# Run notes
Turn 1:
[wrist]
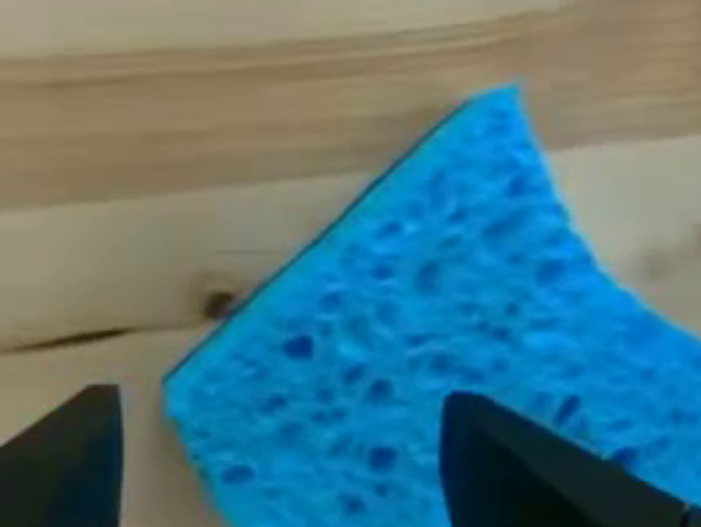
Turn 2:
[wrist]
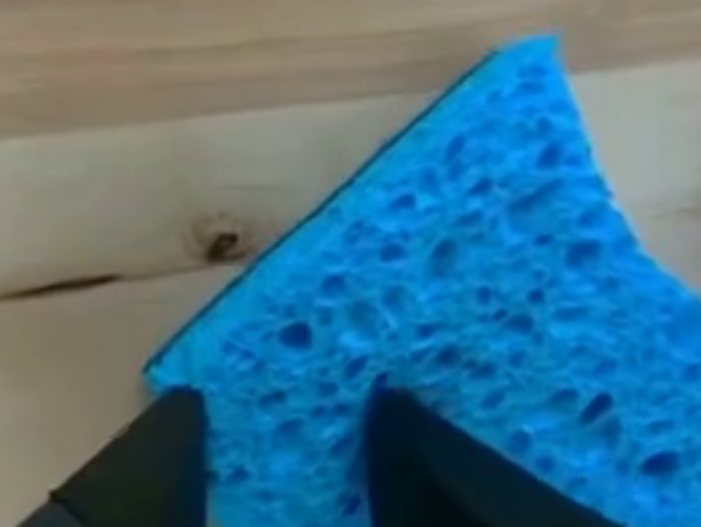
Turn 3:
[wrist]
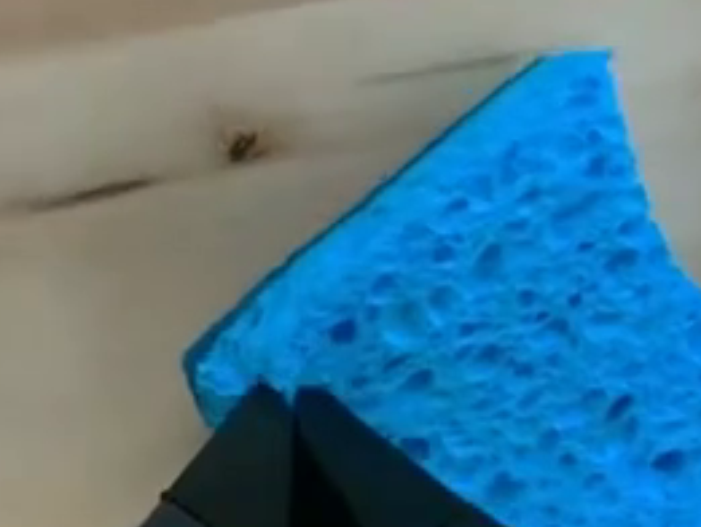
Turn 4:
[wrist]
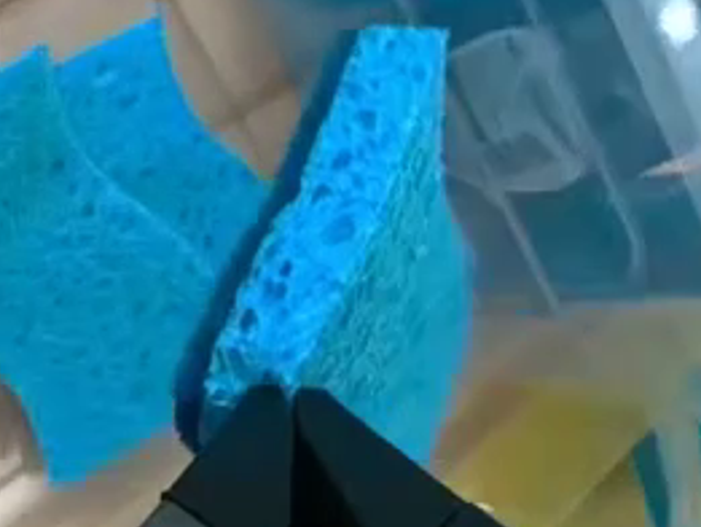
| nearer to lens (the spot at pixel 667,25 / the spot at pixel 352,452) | The spot at pixel 352,452 |
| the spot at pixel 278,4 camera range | 12 in |
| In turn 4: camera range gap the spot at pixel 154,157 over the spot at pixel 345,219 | 5 in |
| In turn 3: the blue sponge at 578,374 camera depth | 5 in |
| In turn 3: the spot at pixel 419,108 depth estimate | 5 in |
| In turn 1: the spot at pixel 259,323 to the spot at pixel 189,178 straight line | 1 in |
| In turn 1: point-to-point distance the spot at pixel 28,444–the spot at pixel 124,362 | 2 in |
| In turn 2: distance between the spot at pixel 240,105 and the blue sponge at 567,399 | 2 in |
